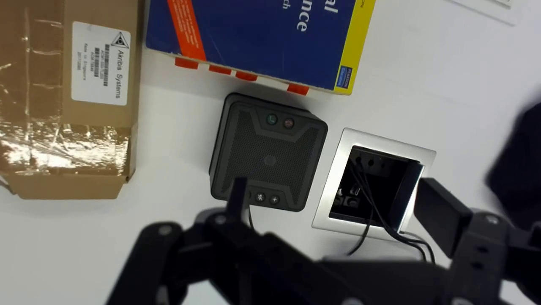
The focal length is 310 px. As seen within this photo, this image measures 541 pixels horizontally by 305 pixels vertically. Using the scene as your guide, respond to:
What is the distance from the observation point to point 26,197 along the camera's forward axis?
33.7cm

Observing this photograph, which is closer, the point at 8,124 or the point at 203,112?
the point at 8,124

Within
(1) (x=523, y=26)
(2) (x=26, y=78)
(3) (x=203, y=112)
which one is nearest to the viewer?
(2) (x=26, y=78)

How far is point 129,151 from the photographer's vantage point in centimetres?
34.9

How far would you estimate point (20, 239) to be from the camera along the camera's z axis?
1.312 feet

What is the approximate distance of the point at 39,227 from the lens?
40.0cm

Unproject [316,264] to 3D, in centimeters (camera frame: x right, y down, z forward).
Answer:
(1.2, 3.1, 8.6)

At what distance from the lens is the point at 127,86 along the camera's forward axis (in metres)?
0.327

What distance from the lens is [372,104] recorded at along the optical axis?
443mm

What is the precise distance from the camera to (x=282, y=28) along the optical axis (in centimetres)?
34.8

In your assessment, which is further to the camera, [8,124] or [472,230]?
[8,124]

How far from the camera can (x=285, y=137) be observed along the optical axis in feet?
1.159

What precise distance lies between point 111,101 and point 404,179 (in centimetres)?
43.0

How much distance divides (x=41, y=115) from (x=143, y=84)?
0.356 feet

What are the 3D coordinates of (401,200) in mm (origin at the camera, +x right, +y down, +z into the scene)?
(208, 75, 501)

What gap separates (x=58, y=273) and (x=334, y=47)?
46.8 centimetres

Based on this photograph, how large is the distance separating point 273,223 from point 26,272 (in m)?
0.338

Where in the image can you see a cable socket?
(329,212)
